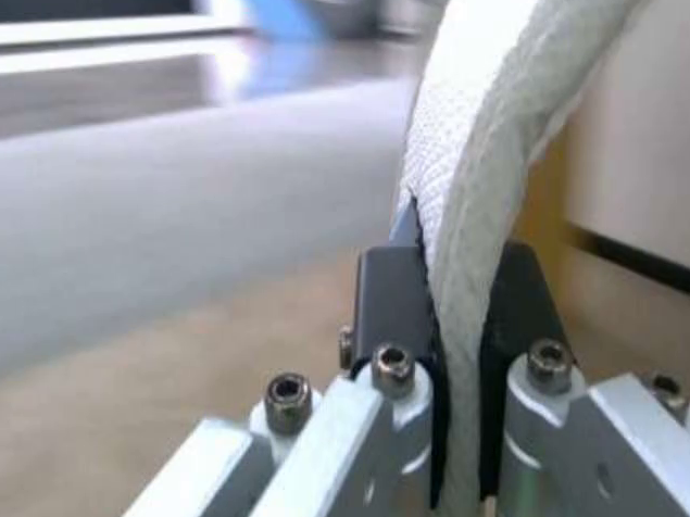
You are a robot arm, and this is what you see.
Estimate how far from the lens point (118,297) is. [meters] 1.346 meters.
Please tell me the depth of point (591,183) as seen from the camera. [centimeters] Roughly 133.4 centimeters.
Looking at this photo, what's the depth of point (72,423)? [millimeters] 972 millimeters from the camera.
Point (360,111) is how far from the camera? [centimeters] Estimated at 302.8 centimeters.
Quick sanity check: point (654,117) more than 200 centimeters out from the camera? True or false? False.
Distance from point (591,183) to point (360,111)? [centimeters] About 185.3 centimeters, straight-line.
